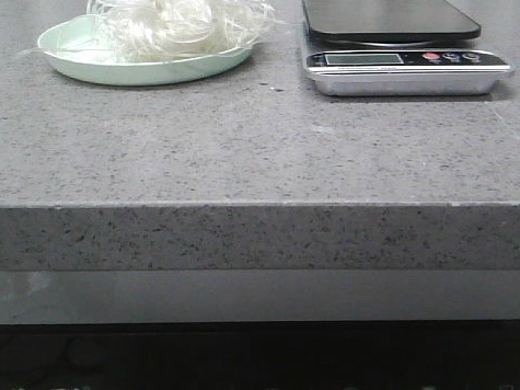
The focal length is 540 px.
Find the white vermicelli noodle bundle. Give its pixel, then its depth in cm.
(201, 3), 39.6 cm
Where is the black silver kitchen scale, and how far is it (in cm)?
(359, 45), 42.0 cm
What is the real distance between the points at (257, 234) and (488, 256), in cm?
11.6
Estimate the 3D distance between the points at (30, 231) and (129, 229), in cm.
4.9
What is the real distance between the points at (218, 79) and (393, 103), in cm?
13.7
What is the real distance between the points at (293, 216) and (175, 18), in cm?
19.5
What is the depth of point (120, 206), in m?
0.260
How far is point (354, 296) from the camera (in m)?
0.302
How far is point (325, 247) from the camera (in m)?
0.267
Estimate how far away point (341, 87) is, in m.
0.364
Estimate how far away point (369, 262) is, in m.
0.270
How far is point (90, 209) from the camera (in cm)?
26.0
